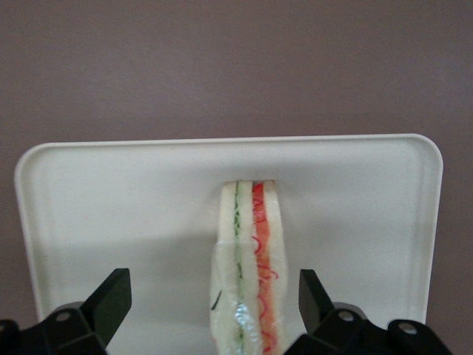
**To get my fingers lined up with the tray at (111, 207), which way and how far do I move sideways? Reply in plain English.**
0.103 metres to the left to line up with the tray at (111, 207).

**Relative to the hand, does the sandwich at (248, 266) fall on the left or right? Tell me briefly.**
Right.

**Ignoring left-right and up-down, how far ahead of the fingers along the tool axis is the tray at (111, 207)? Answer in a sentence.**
It's 0.102 metres.

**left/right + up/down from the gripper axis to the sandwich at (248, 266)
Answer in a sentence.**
The sideways and vertical offset from the gripper's axis to the sandwich at (248, 266) is 0.020 metres to the right and 0.021 metres down.

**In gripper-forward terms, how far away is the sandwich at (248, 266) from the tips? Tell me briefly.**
The sandwich at (248, 266): 0.052 metres.

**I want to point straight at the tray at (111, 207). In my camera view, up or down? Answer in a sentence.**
Shift up, then it points at the tray at (111, 207).

